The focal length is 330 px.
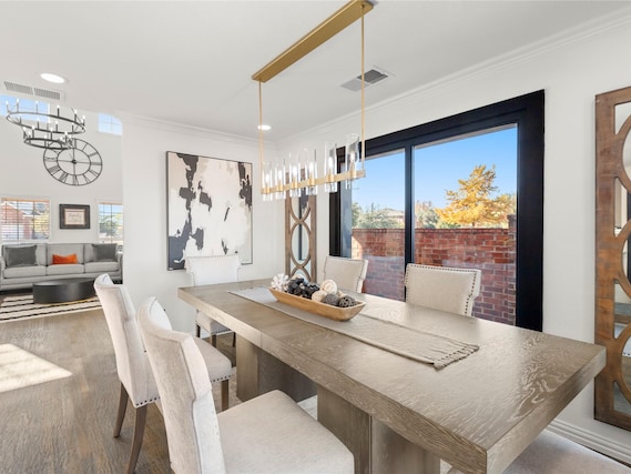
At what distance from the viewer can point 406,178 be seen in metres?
3.04

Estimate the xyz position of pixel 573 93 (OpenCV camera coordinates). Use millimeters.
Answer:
(1588, -880, 2037)

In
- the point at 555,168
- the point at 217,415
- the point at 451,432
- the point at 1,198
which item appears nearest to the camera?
the point at 451,432

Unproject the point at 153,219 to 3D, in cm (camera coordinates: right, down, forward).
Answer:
(-182, -20, 361)

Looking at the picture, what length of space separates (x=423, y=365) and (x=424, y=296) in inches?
43.7

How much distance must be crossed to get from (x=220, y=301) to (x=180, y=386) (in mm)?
1354

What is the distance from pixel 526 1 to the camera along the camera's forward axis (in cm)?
174

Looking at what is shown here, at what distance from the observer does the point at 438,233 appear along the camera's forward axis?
10.0 feet

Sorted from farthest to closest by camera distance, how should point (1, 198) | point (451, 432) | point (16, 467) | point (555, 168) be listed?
point (1, 198) → point (555, 168) → point (16, 467) → point (451, 432)

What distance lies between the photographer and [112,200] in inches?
306

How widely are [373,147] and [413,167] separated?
511 mm

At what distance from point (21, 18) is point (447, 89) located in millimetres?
2865

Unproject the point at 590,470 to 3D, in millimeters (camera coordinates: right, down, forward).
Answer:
(858, 728, 1036)

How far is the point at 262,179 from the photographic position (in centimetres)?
264

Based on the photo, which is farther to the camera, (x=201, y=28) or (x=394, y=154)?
(x=394, y=154)

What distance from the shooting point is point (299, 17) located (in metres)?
1.82

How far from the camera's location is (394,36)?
2019 millimetres

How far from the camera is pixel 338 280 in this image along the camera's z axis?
2.87 m

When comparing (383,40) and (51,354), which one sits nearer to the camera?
(383,40)

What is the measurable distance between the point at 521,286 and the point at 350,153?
4.93 feet

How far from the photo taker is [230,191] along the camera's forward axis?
416cm

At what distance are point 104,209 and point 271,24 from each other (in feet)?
24.9

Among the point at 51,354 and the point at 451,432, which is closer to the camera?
the point at 451,432
